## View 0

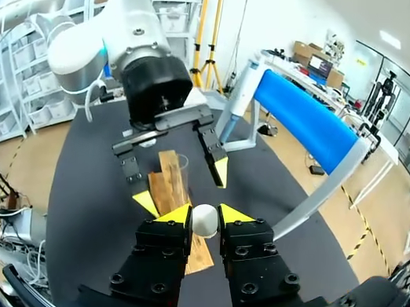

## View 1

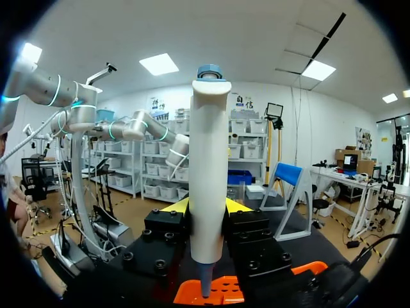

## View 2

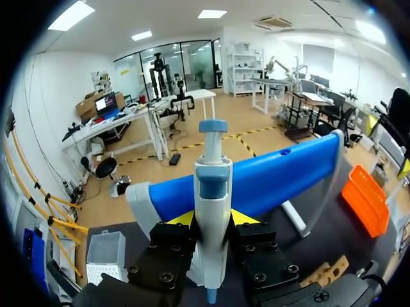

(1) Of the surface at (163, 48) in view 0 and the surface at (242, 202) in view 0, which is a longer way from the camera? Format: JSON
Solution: {"estimate": "surface at (242, 202) in view 0"}
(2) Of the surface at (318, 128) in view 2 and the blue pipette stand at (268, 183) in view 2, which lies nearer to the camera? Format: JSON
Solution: {"estimate": "blue pipette stand at (268, 183) in view 2"}
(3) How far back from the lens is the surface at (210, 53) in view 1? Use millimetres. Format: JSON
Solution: {"estimate_mm": 1812}
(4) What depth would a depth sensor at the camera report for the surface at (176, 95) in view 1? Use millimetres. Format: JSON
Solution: {"estimate_mm": 2937}
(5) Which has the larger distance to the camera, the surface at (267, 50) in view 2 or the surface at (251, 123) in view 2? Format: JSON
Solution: {"estimate": "surface at (267, 50) in view 2"}
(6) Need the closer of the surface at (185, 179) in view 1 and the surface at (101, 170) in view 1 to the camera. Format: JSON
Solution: {"estimate": "surface at (101, 170) in view 1"}
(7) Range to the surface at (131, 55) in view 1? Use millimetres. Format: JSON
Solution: {"estimate_mm": 1641}
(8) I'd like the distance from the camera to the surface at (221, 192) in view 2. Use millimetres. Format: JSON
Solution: {"estimate_mm": 81}
